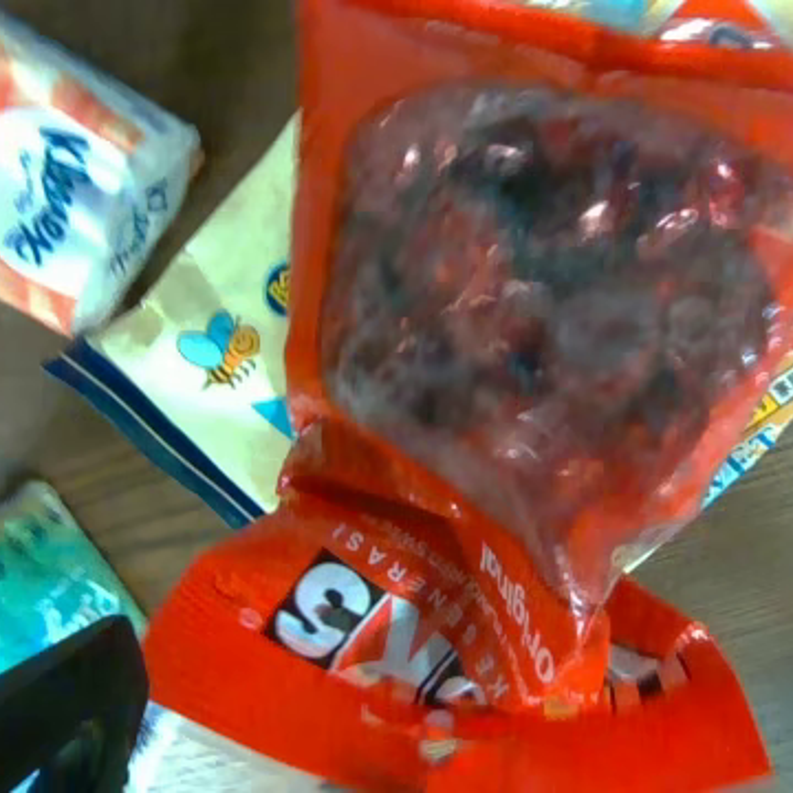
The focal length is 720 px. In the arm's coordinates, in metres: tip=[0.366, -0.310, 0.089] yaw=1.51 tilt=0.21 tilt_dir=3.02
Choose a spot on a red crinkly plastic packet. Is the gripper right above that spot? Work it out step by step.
Red crinkly plastic packet: at (432, 648)
Spot straight below the gripper: (491, 439)
Offset right in the image ≈ -0.011 m
Offset up in the image ≈ -0.018 m
Image right, in the arm's axes = (cos(yaw), sin(yaw)) = (cos(1.51), sin(1.51)) = (0.061, 0.998)
Image up, in the arm's axes = (-sin(yaw), cos(yaw)) = (-0.998, 0.061)
Move = offset right · image right + offset up · image up = -0.011 · (0.061, 0.998) + (-0.018) · (-0.998, 0.061) = (0.017, -0.012) m
Goal = tip + move = (0.366, -0.310) + (0.017, -0.012) = (0.383, -0.322) m
Length of the move = √(0.017² + (-0.012)²) = 0.021 m
Lined up (within 0.02 m)? 0.021 ≥ 0.02, so no
